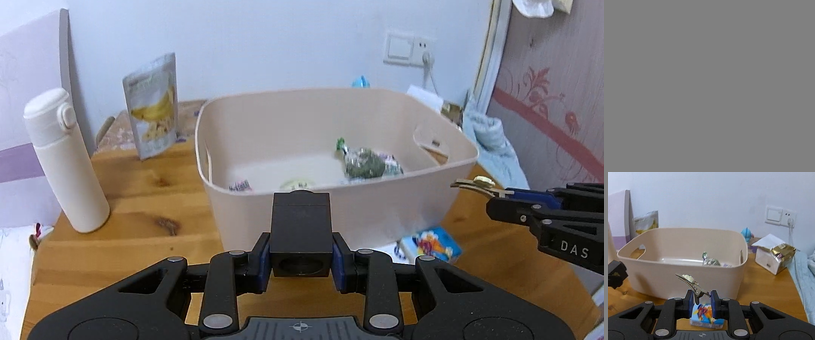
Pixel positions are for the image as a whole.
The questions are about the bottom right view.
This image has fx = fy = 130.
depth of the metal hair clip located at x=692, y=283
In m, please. Roughly 0.141m from the viewpoint.
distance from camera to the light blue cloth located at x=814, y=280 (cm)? Looks like 46.0cm.
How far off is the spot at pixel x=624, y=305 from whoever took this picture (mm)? Maybe 269mm.
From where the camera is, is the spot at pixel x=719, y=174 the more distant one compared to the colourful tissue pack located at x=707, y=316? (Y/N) Y
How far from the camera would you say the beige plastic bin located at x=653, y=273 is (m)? Depth: 0.240m.
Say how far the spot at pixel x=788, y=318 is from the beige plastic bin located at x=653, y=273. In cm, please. It's about 23.7cm.
